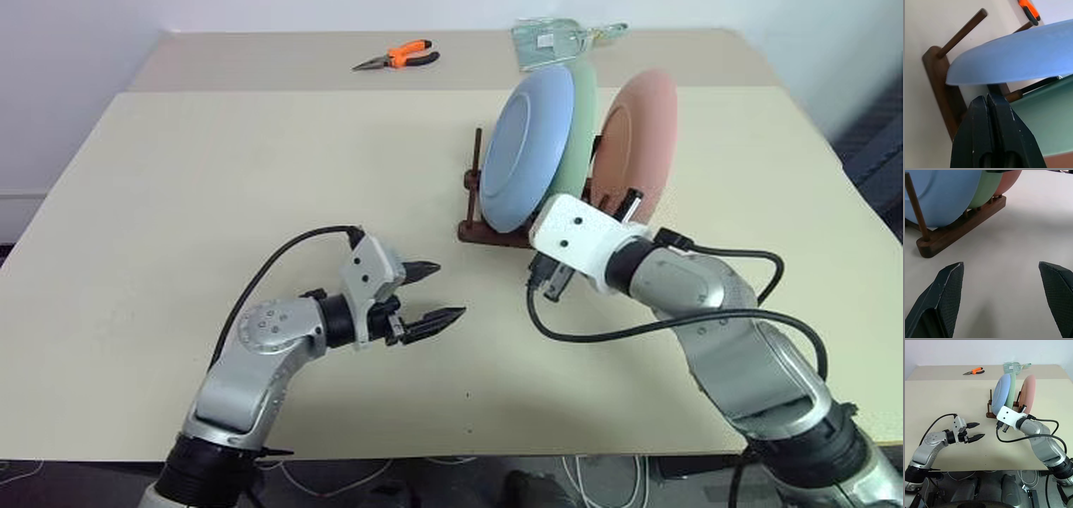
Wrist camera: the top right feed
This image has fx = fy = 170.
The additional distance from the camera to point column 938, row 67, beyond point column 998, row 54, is 8.3cm.
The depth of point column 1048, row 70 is 8.8cm.
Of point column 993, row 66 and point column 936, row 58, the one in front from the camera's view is point column 993, row 66.
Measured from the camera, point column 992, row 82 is 10.2cm away.
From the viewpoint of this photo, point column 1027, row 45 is 9.7cm away.
